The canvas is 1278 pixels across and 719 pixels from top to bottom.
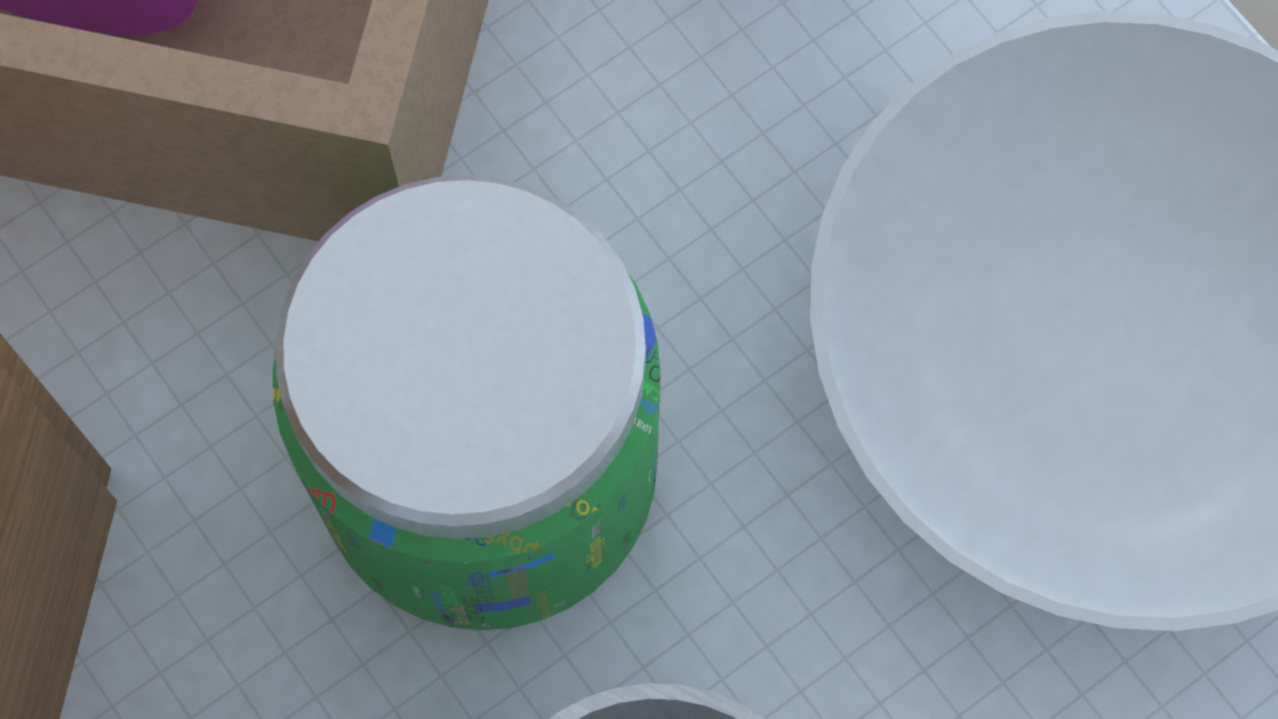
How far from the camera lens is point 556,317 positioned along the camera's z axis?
1.546 ft

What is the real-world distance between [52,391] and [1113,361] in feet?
0.881

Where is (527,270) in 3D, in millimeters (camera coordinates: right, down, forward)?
(-24, -19, 475)

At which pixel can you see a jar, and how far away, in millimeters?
(471, 399), 465 millimeters

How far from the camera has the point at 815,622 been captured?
550mm

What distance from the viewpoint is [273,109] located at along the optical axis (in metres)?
0.511

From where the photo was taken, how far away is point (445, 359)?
1.536 feet

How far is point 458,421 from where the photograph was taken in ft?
1.522

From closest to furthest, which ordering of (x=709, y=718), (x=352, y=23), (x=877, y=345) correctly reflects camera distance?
(x=709, y=718)
(x=877, y=345)
(x=352, y=23)

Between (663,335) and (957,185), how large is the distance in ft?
0.275

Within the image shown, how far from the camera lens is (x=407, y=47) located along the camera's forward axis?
516mm

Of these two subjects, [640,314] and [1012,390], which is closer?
[640,314]

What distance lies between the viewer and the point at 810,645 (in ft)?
1.799

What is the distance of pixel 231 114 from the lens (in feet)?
1.680

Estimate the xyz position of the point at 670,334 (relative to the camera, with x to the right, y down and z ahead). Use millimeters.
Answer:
(8, -7, 574)

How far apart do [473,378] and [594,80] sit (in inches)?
6.01

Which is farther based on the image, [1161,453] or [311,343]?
[1161,453]

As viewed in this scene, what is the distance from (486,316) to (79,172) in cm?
15.4
